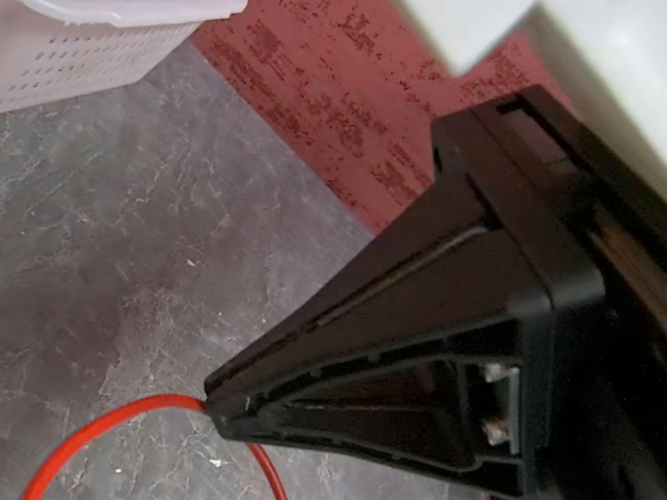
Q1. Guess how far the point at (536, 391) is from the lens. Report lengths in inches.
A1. 5.1 inches

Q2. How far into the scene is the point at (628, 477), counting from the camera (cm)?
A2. 12.7 centimeters

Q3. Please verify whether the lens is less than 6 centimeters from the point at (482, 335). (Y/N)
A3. N

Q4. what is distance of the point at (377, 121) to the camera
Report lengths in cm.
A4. 69.5 centimeters

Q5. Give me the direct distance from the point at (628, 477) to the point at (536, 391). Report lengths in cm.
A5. 2.2 centimeters

